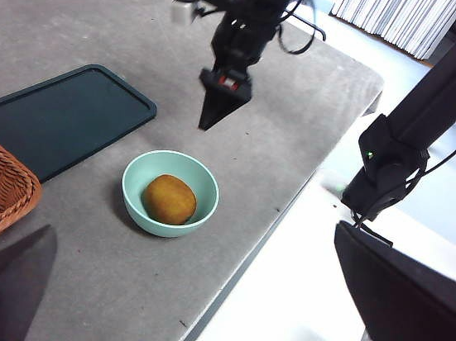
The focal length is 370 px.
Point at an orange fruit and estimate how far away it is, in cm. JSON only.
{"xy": [168, 198], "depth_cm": 46.1}
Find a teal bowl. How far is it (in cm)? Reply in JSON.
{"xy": [137, 201], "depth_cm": 48.6}
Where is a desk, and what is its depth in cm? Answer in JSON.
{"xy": [282, 134], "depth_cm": 68.4}
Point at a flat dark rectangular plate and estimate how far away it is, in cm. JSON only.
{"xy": [60, 120], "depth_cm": 56.4}
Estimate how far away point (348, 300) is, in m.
0.478
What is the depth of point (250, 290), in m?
0.457
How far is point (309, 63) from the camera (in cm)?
91.6
